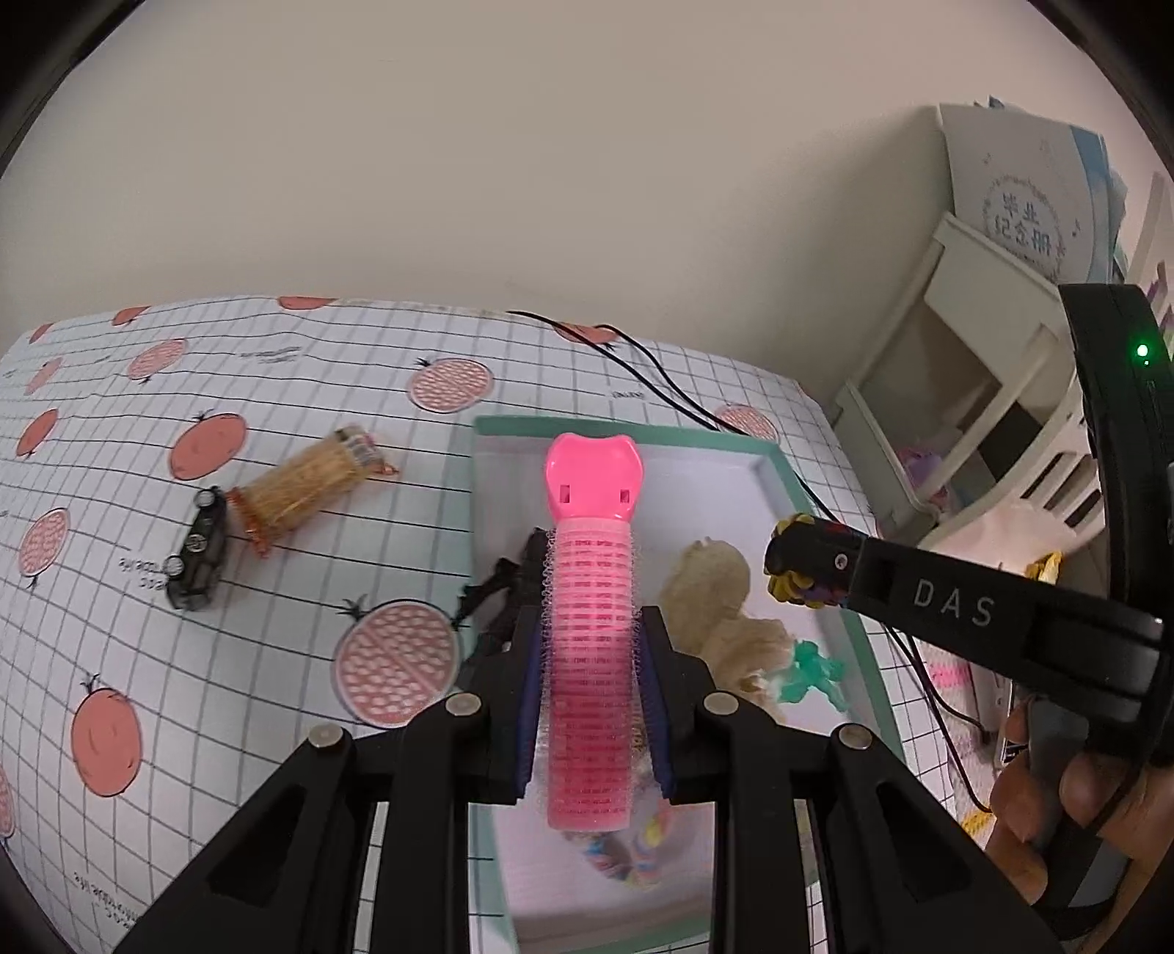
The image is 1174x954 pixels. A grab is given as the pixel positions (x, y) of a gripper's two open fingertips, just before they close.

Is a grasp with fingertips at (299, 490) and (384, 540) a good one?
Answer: No

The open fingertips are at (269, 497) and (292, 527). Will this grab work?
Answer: No

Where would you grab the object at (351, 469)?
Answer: [[280, 457], [310, 564]]

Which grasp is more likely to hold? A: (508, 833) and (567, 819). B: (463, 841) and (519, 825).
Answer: B

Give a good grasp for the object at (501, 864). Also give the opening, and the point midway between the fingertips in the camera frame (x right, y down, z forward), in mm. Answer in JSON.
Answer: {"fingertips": [[467, 853], [529, 847]], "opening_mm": 27, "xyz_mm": [-37, 148, 149]}

